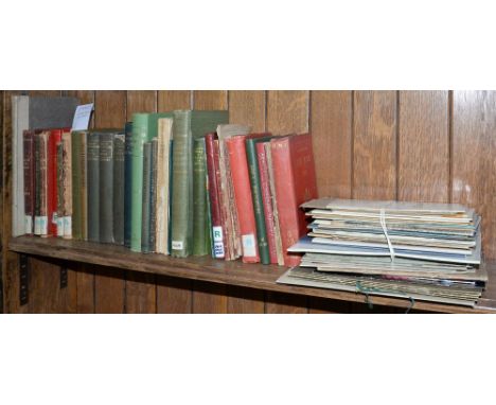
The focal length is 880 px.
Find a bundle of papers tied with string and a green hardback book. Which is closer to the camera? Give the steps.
Bundle of papers tied with string: pixel (391, 249), depth ≈ 127.7 cm
Green hardback book: pixel (184, 173), depth ≈ 143.3 cm
Compare the depths: 127.7 < 143.3
Closer: bundle of papers tied with string
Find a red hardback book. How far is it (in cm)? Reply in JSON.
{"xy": [293, 187], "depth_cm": 136.3}
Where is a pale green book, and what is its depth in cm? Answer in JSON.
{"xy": [137, 181], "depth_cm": 148.4}
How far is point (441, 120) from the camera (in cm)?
139.8
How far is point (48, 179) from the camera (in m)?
1.59
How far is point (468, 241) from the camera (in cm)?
124.7
